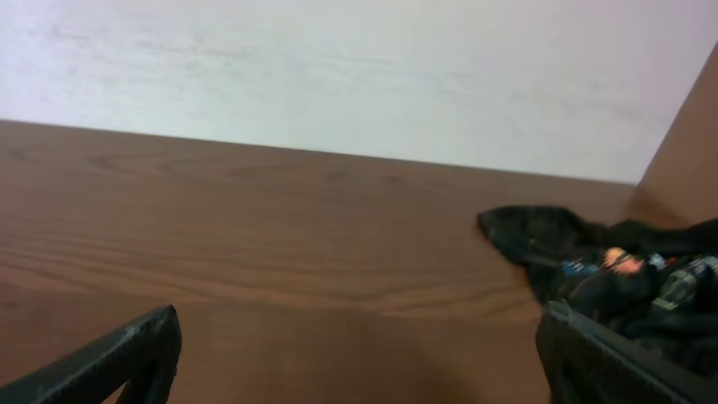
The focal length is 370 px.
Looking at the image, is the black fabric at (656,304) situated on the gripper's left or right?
Right
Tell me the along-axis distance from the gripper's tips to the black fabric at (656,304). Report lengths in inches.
~8.2 inches
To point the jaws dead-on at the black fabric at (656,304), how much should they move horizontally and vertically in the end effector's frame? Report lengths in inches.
11.5 inches right, 6.6 inches down
